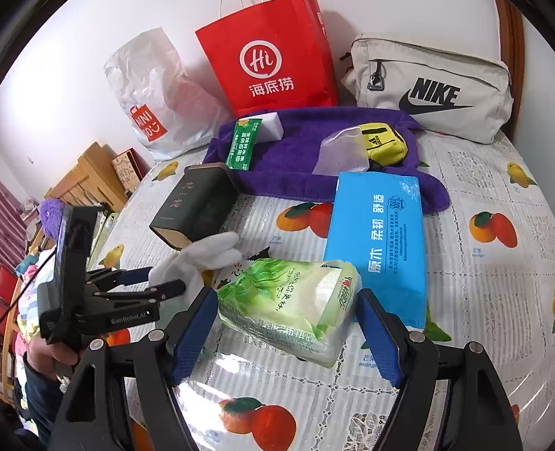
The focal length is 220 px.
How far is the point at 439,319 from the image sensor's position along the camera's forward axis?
155 millimetres

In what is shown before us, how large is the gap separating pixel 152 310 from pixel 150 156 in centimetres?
81.2

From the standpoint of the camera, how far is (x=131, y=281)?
0.235 metres

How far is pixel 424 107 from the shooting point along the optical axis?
28.5 cm

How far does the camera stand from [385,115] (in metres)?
0.327

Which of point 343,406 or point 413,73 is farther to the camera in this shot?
point 413,73

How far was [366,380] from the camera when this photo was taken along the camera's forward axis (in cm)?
14.7

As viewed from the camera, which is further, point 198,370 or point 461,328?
point 198,370

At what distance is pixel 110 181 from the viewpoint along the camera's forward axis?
78.7 centimetres

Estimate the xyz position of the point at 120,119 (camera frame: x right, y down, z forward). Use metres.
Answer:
(-0.606, -0.412, 0.628)

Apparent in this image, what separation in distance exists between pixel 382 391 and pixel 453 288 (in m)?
0.122

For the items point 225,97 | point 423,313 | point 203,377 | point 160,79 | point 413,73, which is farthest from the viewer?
point 225,97

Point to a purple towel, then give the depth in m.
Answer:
(300, 160), 0.345 m

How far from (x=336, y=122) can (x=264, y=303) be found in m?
0.379

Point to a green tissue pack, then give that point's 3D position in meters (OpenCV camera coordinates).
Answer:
(282,305), at (0.002, 0.040, 0.108)

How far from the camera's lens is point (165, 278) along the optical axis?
7.96 inches

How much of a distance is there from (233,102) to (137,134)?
0.894ft

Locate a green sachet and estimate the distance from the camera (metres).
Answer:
(242,145), 0.374 metres

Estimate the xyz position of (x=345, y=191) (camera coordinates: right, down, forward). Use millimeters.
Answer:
(66, -34, 209)

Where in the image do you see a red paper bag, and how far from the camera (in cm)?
(271, 58), 33.5 cm

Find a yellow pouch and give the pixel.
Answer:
[384, 142]

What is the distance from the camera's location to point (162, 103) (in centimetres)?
36.6

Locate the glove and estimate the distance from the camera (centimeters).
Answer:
(206, 254), 23.3 centimeters
